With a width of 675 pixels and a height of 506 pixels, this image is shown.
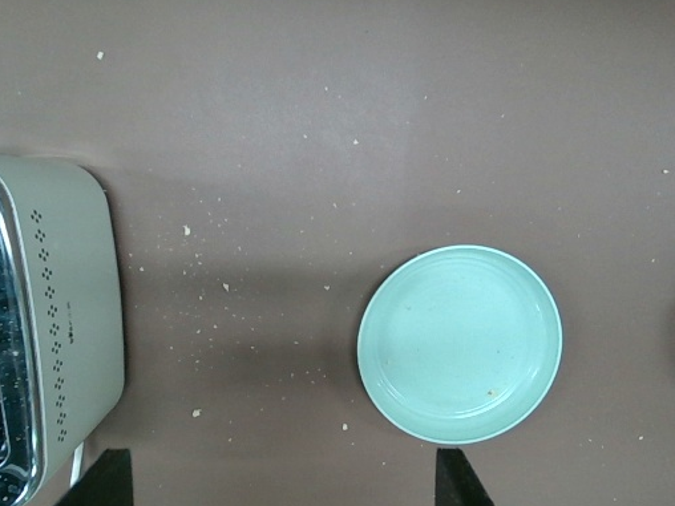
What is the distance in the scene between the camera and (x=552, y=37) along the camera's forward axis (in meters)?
0.49

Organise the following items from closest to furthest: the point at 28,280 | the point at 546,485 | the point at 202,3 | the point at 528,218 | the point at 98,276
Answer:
the point at 28,280 < the point at 98,276 < the point at 202,3 < the point at 528,218 < the point at 546,485

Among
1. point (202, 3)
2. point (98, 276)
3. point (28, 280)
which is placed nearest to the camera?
point (28, 280)

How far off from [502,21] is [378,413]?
396mm

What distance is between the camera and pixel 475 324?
51.3 cm

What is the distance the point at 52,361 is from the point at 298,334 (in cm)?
22.9

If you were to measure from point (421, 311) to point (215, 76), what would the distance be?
29.6cm

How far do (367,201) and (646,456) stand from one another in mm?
403

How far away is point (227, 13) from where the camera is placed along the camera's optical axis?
1.534ft

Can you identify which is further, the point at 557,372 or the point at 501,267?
the point at 557,372

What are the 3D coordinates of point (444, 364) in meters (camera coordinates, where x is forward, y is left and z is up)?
(0.517, -0.107, -0.112)

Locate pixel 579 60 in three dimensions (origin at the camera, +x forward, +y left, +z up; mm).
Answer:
(493, -227, 181)

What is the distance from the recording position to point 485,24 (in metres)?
0.48

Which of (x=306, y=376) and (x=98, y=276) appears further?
(x=306, y=376)

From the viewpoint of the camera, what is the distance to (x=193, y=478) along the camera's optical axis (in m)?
0.52

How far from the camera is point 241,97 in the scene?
478 mm

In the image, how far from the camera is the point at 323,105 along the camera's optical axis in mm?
483

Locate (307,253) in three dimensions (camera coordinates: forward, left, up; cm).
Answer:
(49.9, 2.9, 0.0)

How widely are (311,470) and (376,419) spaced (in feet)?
0.29

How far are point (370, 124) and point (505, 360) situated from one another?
0.884ft

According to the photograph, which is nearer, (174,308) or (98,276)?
(98,276)

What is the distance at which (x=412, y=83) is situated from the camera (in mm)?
486

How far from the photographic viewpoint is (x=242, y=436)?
0.52m
